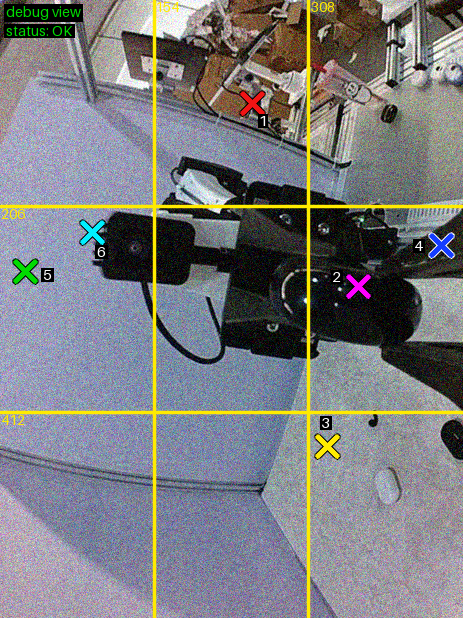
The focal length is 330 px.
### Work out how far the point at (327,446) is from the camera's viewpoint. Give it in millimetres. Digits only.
685

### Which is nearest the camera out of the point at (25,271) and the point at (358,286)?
point at (358,286)

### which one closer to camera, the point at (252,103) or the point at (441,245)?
point at (441,245)

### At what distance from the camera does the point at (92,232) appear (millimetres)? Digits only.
745

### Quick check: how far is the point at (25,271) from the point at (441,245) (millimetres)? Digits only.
861

